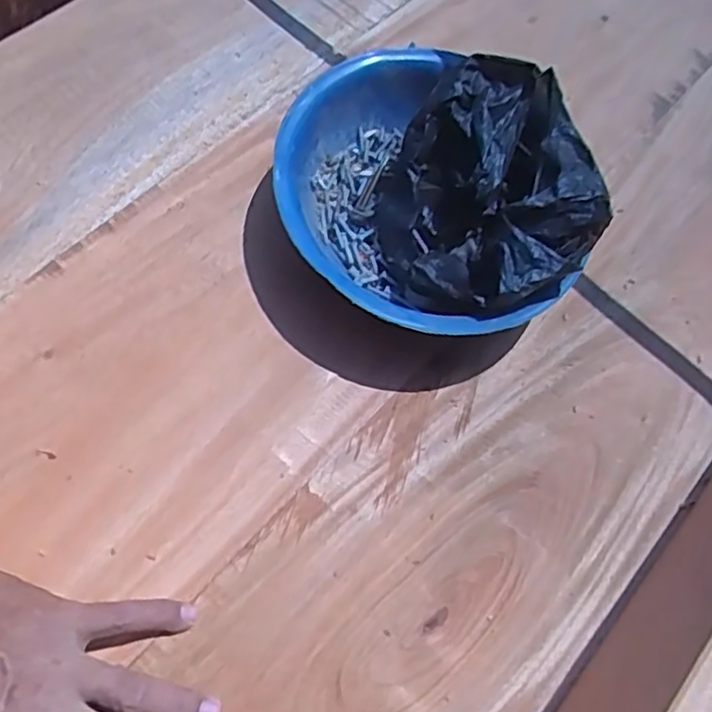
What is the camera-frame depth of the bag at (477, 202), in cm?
44.2
